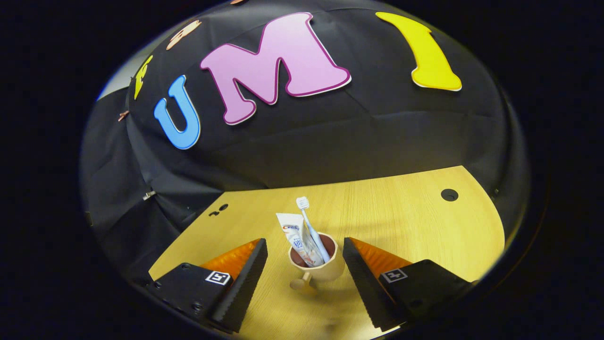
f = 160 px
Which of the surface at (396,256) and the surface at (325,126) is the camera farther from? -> surface at (325,126)
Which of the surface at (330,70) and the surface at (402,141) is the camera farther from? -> surface at (402,141)
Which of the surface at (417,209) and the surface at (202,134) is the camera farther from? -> surface at (202,134)
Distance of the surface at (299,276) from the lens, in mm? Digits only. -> 237
